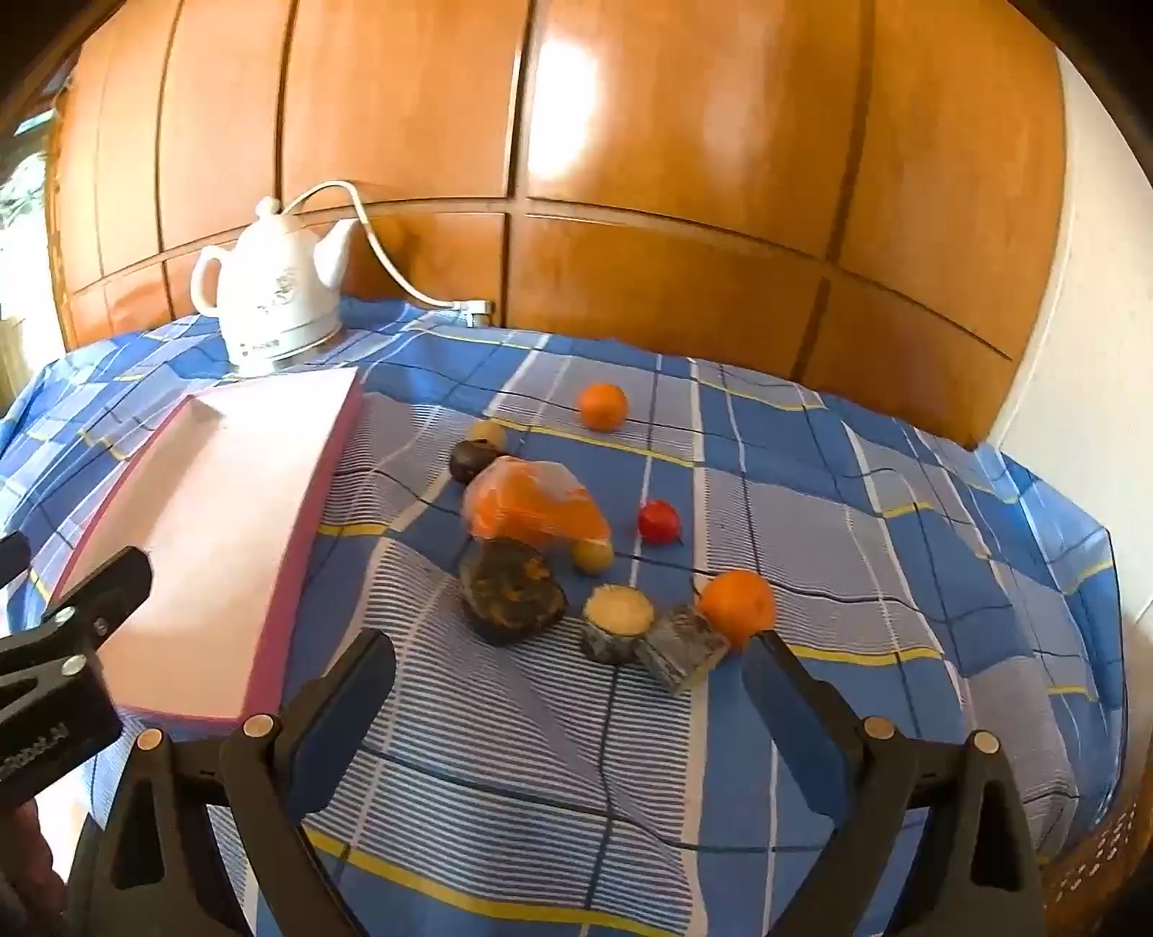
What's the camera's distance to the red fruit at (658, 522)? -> 25.8 centimetres
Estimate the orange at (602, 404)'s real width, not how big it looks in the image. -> 3.9 centimetres
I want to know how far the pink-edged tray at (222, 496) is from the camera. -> 24.3 centimetres
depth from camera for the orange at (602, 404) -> 33.8 centimetres
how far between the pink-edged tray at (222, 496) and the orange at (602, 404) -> 29.5 centimetres
